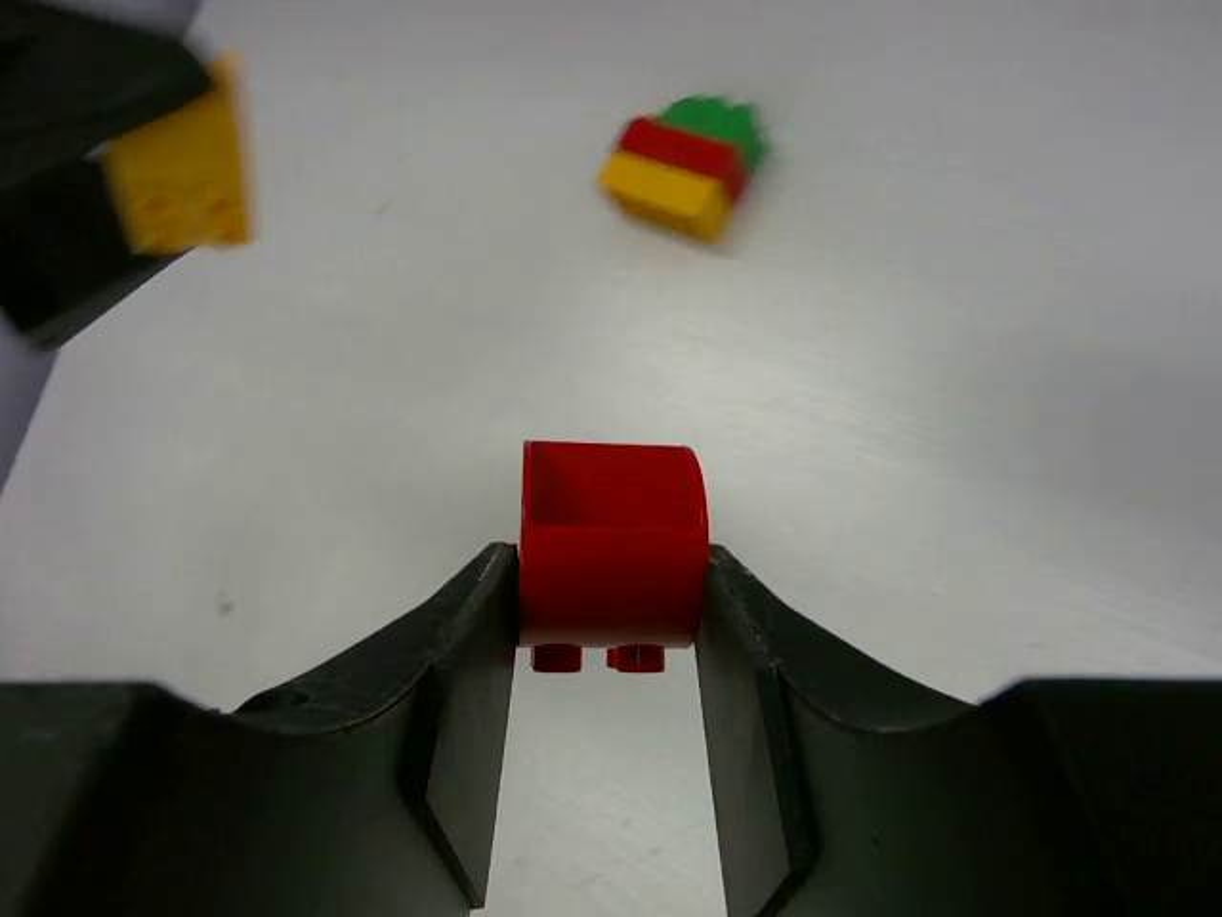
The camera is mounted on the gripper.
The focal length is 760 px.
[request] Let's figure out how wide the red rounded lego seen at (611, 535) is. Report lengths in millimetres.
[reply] Just about 33mm.
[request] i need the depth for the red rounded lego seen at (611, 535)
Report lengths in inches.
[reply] 5.2in or so.
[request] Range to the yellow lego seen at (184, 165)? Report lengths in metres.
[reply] Approximately 0.185m.
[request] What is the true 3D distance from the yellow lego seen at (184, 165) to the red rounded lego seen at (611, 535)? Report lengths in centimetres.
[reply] About 14.6cm apart.
